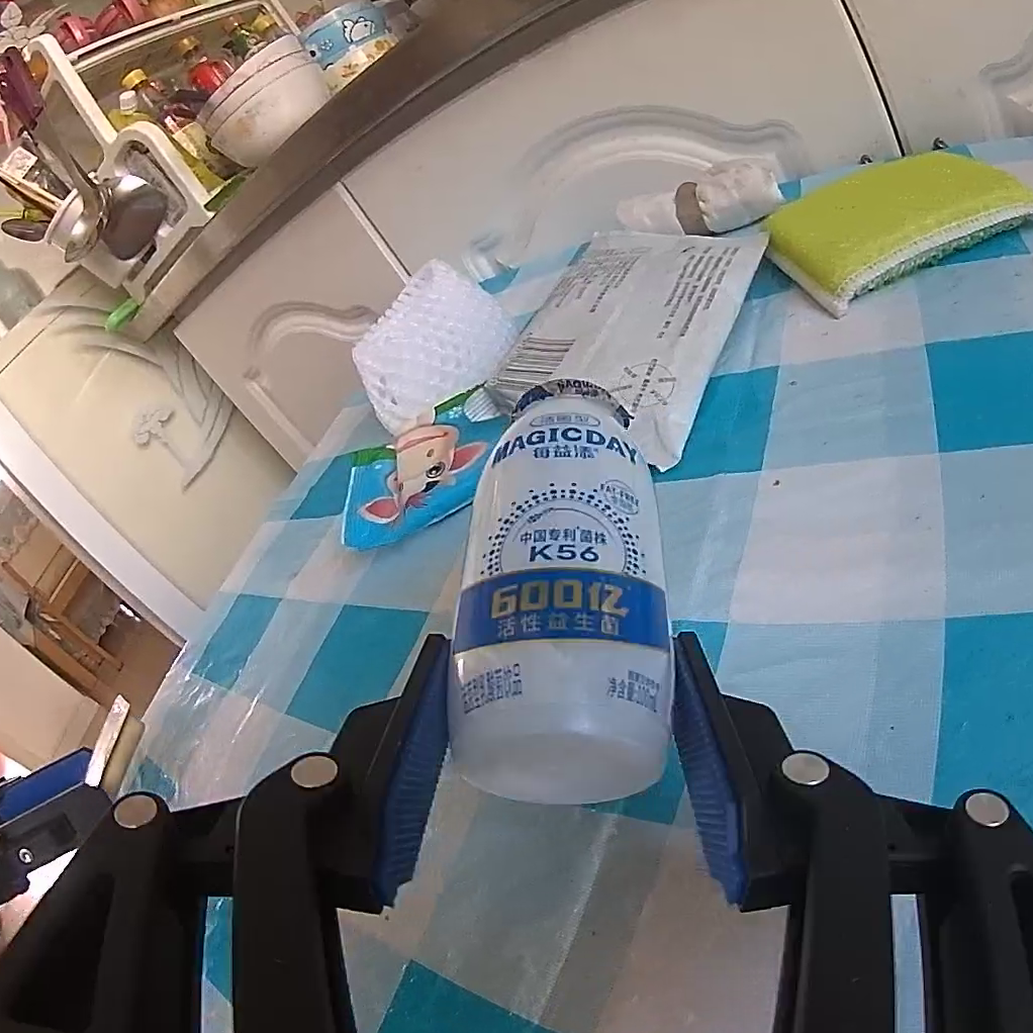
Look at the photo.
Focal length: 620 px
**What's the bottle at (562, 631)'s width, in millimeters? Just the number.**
37

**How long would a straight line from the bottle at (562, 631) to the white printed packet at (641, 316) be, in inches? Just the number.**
7.1

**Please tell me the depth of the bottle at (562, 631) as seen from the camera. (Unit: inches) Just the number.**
3.8

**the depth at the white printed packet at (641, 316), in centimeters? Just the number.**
24.8

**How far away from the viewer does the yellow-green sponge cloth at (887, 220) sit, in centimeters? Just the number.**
22.3

